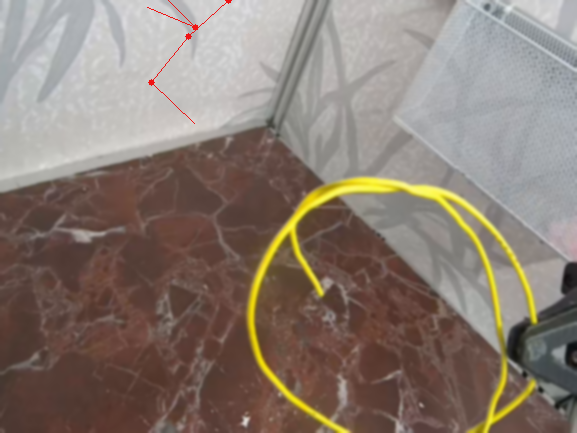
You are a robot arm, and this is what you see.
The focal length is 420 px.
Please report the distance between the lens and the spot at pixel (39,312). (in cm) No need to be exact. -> 45cm
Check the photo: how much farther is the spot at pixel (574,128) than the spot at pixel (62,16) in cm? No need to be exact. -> 8cm
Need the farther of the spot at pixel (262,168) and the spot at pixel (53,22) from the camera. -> the spot at pixel (262,168)
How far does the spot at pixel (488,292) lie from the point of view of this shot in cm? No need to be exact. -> 74cm
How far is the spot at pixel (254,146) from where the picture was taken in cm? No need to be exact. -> 80cm
